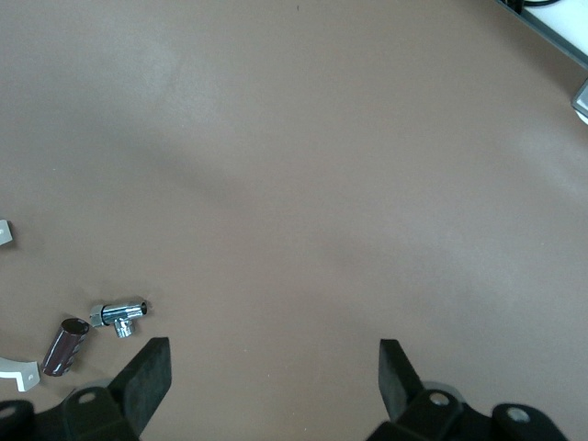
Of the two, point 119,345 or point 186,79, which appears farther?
point 119,345

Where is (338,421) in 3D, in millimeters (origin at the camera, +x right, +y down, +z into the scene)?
(51, 242, 435)

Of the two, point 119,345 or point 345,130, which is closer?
point 345,130

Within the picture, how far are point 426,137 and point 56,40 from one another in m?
0.408

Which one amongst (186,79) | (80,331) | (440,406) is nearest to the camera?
(440,406)

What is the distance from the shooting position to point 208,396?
1.417 ft

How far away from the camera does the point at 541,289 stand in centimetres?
40.8

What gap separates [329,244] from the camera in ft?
1.322

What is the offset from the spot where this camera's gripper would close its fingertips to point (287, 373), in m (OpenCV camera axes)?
(-0.001, 0.117, 0.262)

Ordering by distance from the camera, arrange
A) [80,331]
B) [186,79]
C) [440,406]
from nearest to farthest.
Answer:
[440,406], [186,79], [80,331]

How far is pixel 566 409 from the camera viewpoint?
1.410 ft

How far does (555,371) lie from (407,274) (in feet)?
0.719

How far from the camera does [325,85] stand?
14.87 inches

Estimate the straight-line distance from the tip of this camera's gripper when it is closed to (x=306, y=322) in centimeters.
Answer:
25.8

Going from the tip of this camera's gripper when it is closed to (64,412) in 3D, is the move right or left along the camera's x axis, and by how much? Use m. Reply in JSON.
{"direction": "left", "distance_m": 0.054}

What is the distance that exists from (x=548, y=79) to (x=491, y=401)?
0.375 metres

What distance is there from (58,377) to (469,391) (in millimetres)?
501

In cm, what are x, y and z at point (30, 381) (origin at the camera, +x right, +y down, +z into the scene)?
(-31.4, 18.6, 41.7)

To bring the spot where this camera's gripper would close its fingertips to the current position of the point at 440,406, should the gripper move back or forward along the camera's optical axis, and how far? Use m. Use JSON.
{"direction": "back", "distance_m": 0.063}

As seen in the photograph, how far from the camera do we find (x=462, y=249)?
1.318 ft

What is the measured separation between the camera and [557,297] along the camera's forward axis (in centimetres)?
40.9

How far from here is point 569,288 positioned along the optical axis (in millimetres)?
407

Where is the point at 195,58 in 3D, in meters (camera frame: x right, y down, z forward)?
(-0.108, -0.176, 0.375)

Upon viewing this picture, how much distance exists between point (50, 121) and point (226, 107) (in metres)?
0.194

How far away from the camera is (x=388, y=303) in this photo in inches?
16.23

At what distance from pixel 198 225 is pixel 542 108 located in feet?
1.296

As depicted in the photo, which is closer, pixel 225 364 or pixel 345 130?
pixel 345 130
